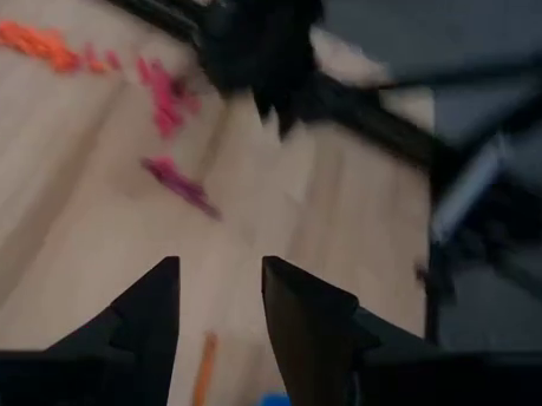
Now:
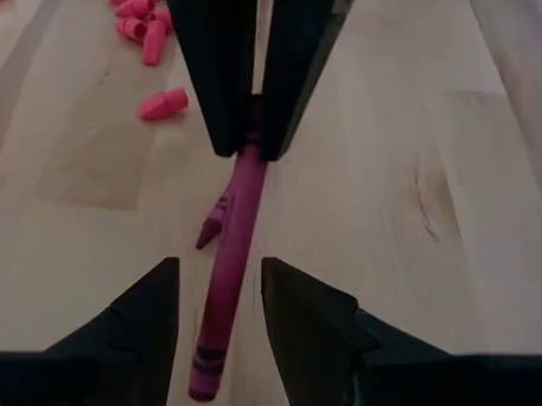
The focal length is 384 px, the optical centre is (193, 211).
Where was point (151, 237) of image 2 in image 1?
[143, 215]
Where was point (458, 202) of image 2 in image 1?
[256, 239]
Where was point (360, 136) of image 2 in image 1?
[234, 201]
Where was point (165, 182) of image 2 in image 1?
[153, 195]
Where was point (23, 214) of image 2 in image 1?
[97, 190]
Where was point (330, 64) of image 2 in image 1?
[237, 164]
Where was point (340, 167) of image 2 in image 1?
[220, 211]
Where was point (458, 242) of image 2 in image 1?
[248, 252]
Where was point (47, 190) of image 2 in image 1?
[108, 184]
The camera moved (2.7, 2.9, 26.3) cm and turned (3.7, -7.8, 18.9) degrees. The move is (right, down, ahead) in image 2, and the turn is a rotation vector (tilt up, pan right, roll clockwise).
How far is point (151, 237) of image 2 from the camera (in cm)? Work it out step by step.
Match in image 1: (143, 215)
Lens distortion: small
With the camera's turn undone = (143, 215) rotated by (-3.7, 7.8, -18.9) degrees = (203, 247)
Shift in x = 203 - 151 = 52 px
Pixels from centre = 203 - 193 = 10 px
Depth = (focal length * move right - pixels from centre * move ahead) / shift = (384 * 2.7 - 10 * 26.3) / 52 = (1036.8 - 263) / 52 = 773.8 / 52 = 14.9 cm
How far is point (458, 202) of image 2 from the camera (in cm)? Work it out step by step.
Match in image 1: (256, 239)
Lens distortion: small
With the camera's turn undone = (256, 239) rotated by (-3.7, 7.8, -18.9) degrees = (321, 233)
Shift in x = 321 - 458 = -137 px
Pixels from centre = 321 - 193 = 128 px
Depth = (focal length * move right - pixels from centre * move ahead) / shift = (384 * 2.7 - 128 * 26.3) / (-137) = (1036.8 - 3366.4) / (-137) = -2329.6 / (-137) = 17.0 cm
